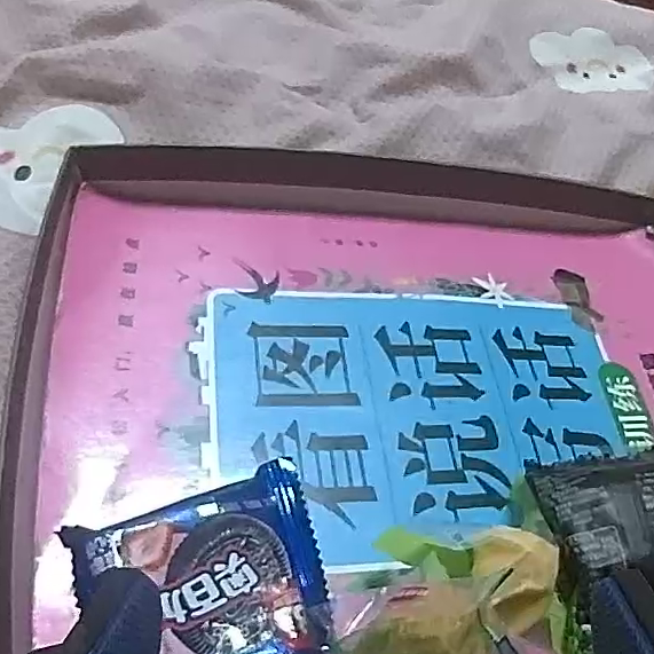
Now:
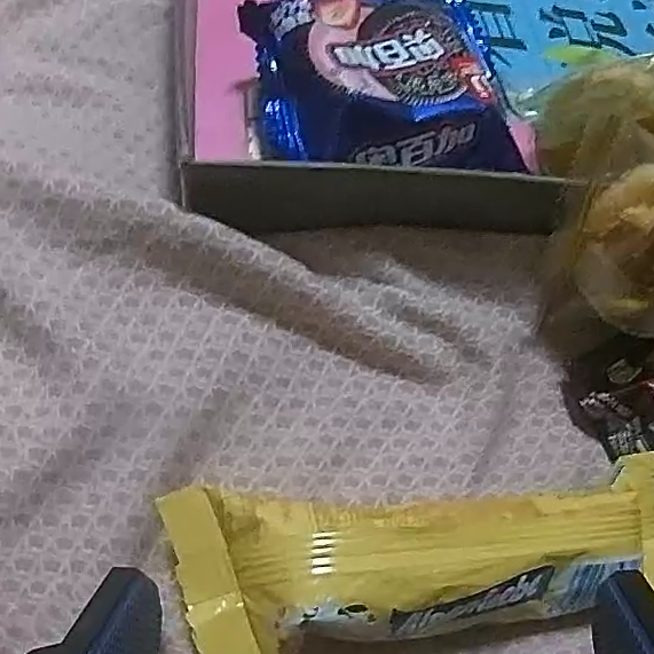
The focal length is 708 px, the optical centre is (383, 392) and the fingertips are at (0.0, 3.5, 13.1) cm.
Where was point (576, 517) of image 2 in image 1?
out of view
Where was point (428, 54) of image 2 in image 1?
[240, 586]
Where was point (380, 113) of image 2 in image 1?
out of view
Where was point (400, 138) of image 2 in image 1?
out of view
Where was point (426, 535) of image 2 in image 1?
out of view
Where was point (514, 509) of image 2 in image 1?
out of view
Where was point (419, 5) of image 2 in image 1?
[238, 515]
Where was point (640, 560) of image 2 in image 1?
out of view
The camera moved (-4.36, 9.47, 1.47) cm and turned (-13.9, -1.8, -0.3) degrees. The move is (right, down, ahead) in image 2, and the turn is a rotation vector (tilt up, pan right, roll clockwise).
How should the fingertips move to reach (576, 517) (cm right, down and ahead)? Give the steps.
Same point in image 1: out of view, so can't triangulate
Depth ≈ 13.9 cm
Right of the camera = (x − centre x) × depth ÷ focal length = (576 − 383) × 13.9 ÷ 708 = 3.8 cm
Down from the camera = (y − centre y) × depth ÷ focal length = (517 − 392) × 13.9 ÷ 708 = 2.5 cm
Offset = (right, down, depth) − fingertips = (3.8, 2.5, 13.9) − (0.0, 3.5, 13.1) = (3.8, -1.0, 0.8) cm
Between the fingers? maybe
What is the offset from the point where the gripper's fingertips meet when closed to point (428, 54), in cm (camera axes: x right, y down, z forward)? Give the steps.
Same point in image 1: (240, 586)
Lens distortion: too large to triangulate
Depth ≈ 17.0 cm
Right of the camera ≈ 1.2 cm
Down from the camera ≈ -8.8 cm
Offset = (right, down, depth) − fingertips = (1.2, -8.8, 17.0) − (0.0, 3.5, 13.1) = (1.2, -12.3, 3.9) cm
Between the fingers? no
